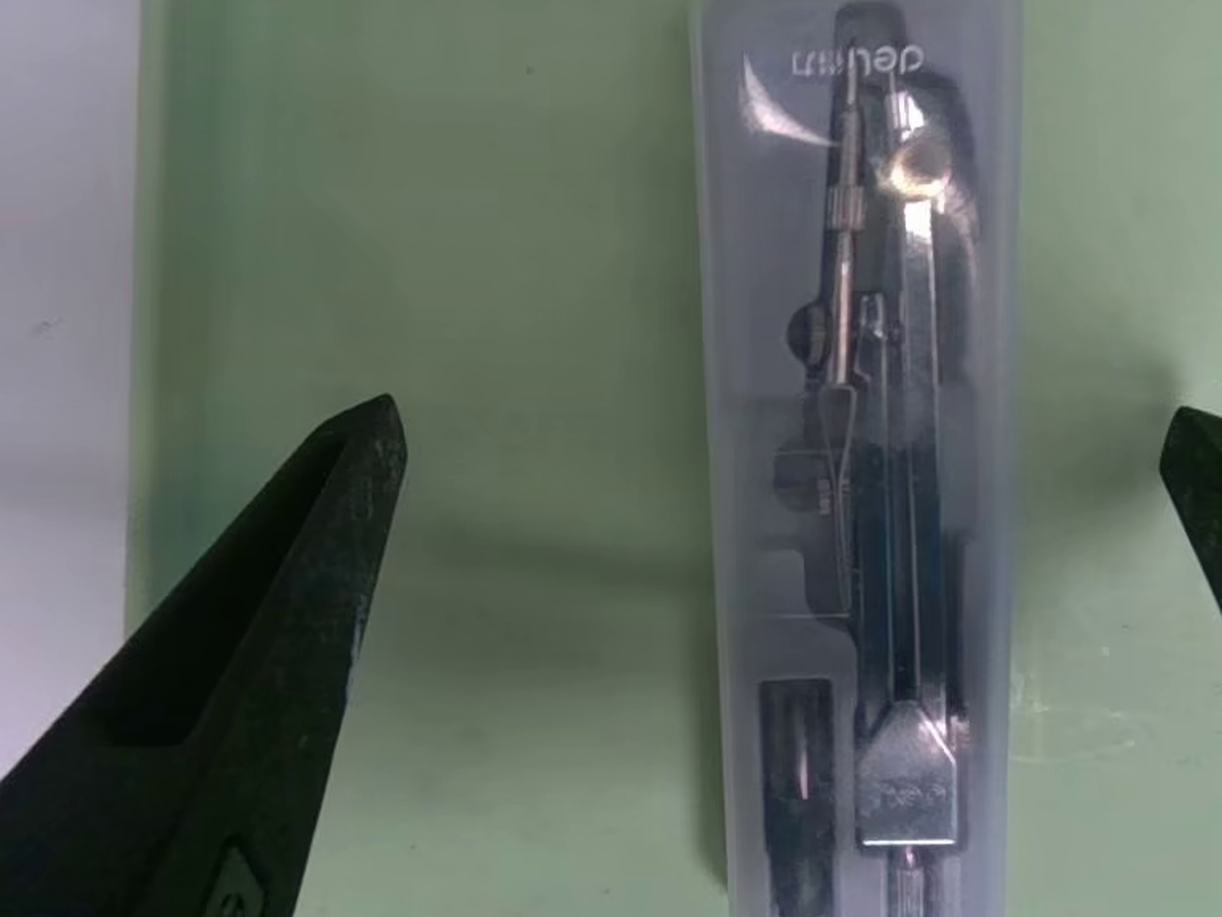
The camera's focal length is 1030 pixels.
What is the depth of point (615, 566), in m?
0.137
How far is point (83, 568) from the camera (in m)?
0.140
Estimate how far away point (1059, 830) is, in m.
0.145
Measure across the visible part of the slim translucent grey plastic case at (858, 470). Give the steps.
Actual size ≈ 3.8 cm
Edges: (712, 470), (1009, 470)
Apparent size = 1009 - 712 = 297 px
